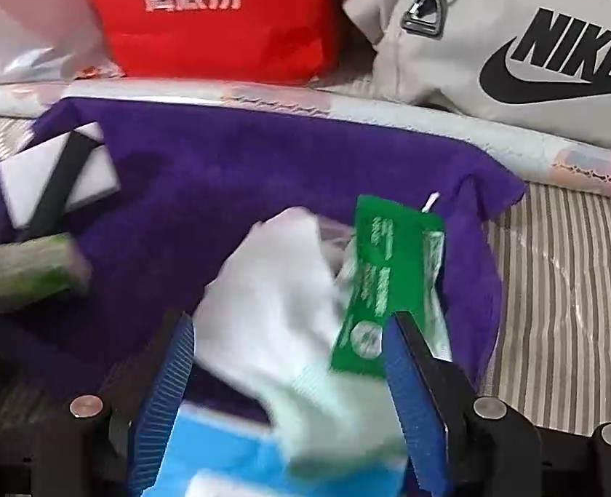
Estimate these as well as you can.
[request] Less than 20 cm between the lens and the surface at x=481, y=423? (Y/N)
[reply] Y.
